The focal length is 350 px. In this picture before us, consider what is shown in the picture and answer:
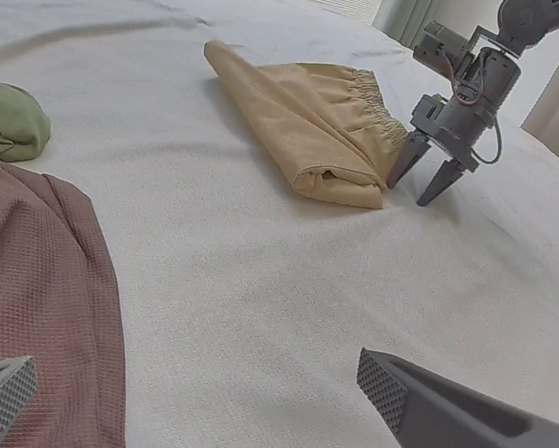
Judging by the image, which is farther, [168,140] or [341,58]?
[341,58]

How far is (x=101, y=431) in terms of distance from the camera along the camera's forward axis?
13.9 cm

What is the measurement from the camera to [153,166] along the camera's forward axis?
29.7 centimetres

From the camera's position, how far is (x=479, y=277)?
0.373 m

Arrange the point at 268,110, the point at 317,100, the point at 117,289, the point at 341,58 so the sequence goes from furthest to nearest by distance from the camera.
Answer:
the point at 341,58 → the point at 317,100 → the point at 268,110 → the point at 117,289

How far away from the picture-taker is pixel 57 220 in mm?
199

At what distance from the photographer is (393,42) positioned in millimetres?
1242

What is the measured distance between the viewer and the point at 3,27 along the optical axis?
1.232 ft

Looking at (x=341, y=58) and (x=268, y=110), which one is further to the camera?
(x=341, y=58)

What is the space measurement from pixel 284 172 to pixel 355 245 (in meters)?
0.096

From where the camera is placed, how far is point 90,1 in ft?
1.862

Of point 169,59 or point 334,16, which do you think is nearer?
point 169,59

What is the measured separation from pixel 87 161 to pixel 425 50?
0.398 m

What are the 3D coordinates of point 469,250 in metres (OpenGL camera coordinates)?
(0.226, -0.034, -0.402)

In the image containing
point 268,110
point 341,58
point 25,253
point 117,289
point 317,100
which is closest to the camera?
point 25,253

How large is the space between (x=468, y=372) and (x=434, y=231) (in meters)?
0.171

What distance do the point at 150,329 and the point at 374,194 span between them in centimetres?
27.3

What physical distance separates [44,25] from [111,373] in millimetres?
556

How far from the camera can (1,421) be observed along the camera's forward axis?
0.063 m

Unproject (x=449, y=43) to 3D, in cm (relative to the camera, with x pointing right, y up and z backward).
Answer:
(21.2, 20.5, -37.4)

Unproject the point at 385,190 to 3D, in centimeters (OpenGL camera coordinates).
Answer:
(12.8, 3.8, -41.8)

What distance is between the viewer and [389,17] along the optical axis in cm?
166.8

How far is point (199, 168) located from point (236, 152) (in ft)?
0.179
